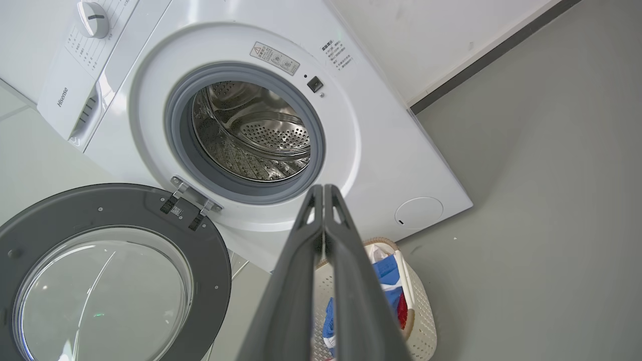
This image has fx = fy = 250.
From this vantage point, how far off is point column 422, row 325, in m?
0.424 m.
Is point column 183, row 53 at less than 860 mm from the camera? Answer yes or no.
Yes.
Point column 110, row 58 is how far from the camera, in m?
0.428 m.
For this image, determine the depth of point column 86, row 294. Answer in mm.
457 mm.
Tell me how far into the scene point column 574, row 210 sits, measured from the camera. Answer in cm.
45.8 cm.
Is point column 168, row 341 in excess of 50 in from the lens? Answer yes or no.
No.
